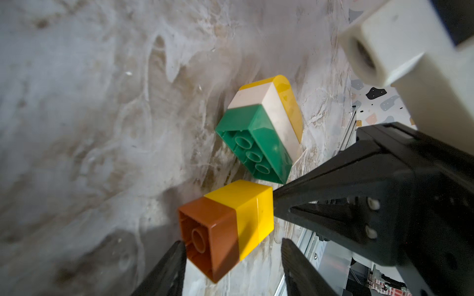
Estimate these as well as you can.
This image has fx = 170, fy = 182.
**Question:** What's the offset between my fingertips and the yellow half-round lego brick at (280,81), per axis of my own frame in cm? No need to be exact.
**Answer:** right 3; up 8; forward 7

